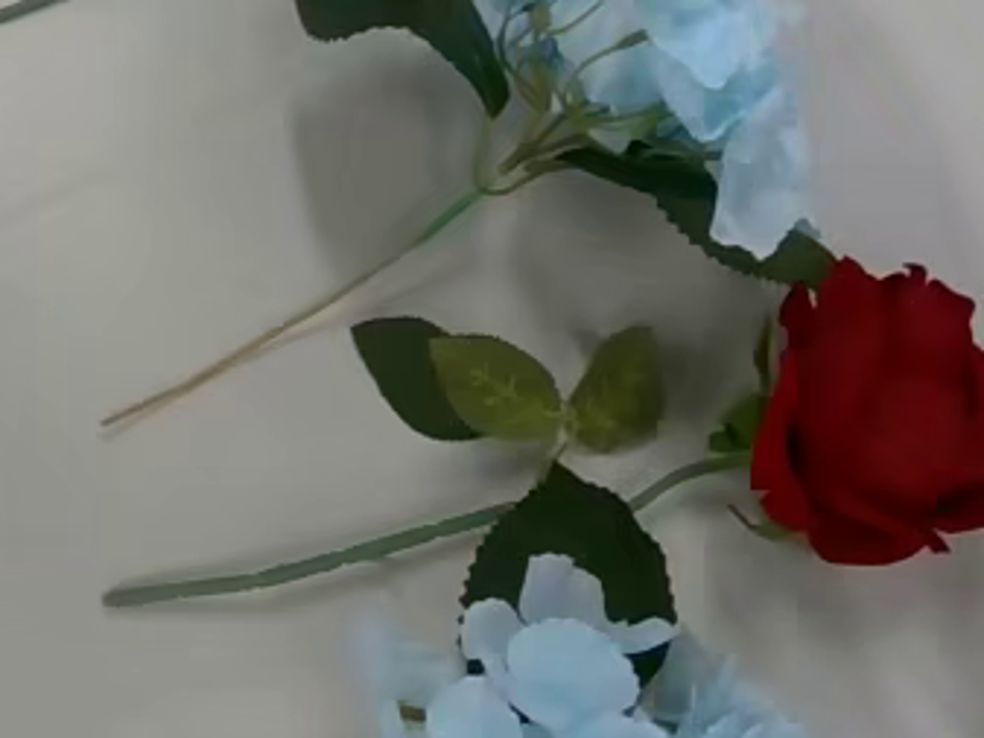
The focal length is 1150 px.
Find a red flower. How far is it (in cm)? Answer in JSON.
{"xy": [886, 412], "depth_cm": 31.6}
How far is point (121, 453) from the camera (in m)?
0.442
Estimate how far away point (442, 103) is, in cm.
45.9
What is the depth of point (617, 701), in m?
0.276
